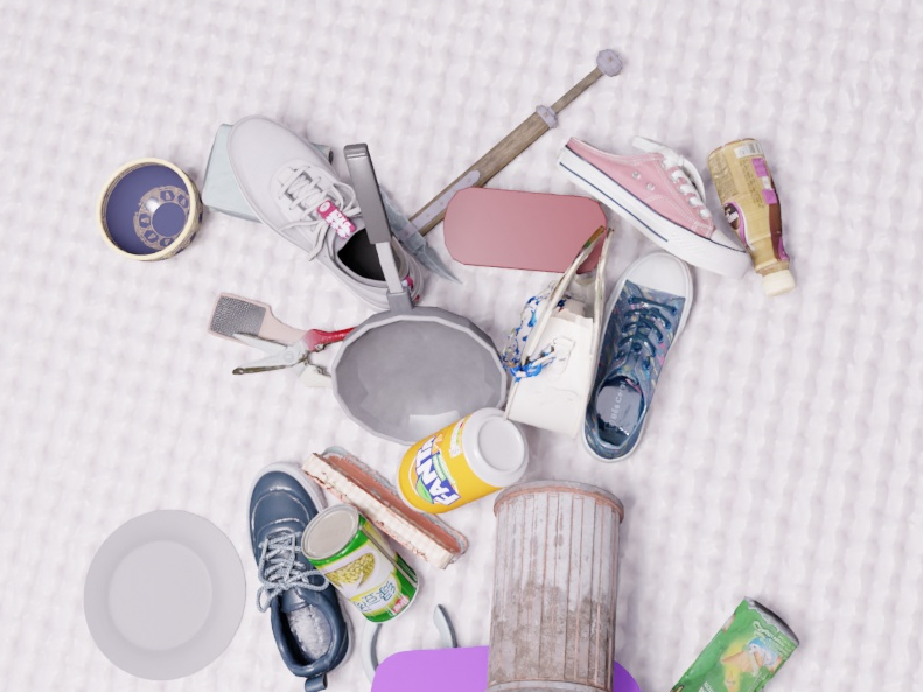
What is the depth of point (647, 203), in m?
1.077
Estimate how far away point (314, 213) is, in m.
1.054
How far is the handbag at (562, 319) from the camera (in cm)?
104.5
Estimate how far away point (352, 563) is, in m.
1.040
